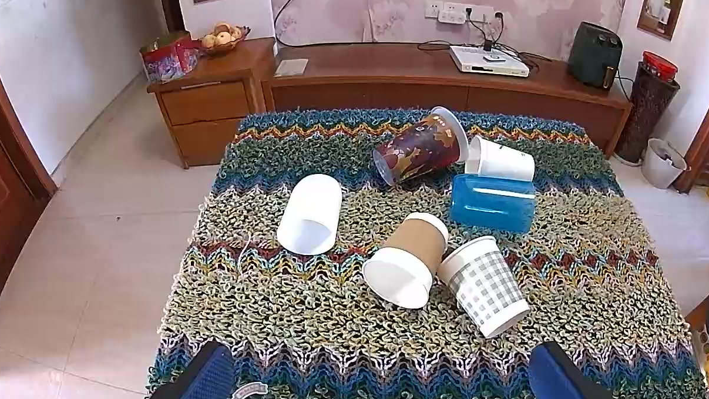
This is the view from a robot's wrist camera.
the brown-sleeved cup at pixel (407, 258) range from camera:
331 mm
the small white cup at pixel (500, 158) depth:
444 mm
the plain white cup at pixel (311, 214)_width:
61 mm
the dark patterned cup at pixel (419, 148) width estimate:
67 mm
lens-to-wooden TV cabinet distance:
1345 mm
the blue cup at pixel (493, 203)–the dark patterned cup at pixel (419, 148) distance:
119 mm
